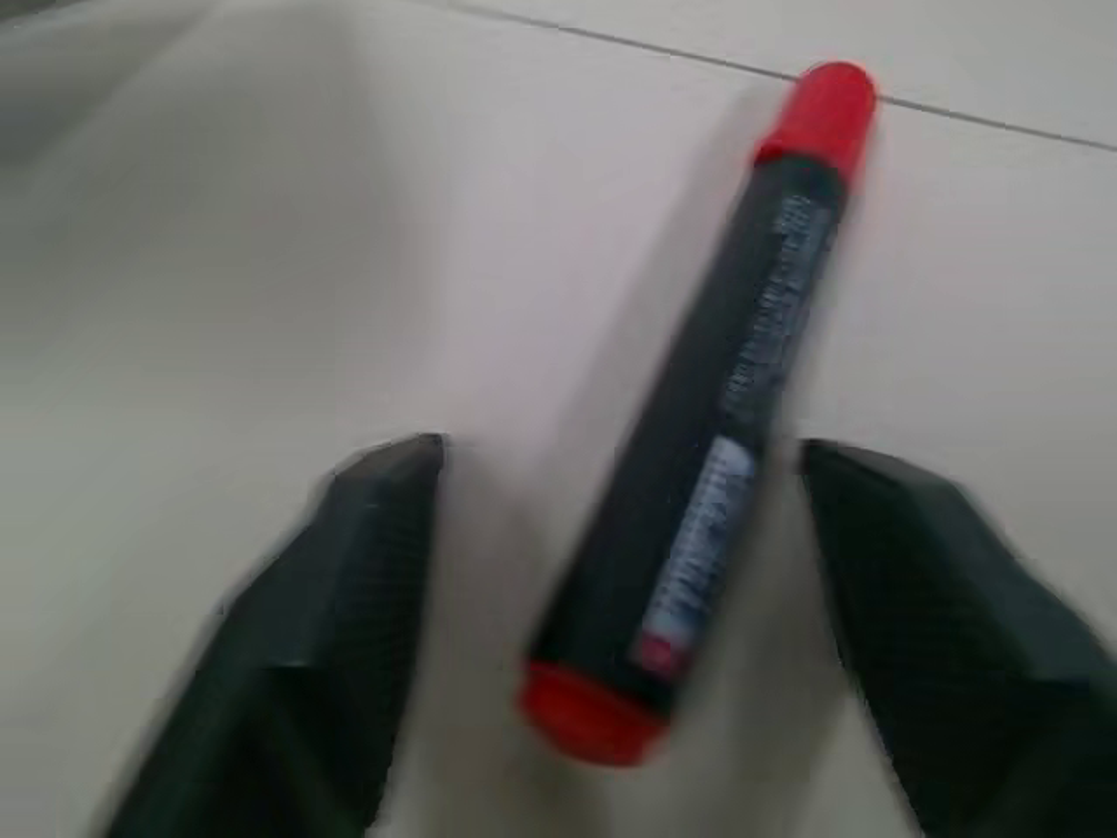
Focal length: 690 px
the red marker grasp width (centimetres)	1.7
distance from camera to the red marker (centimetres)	9.0
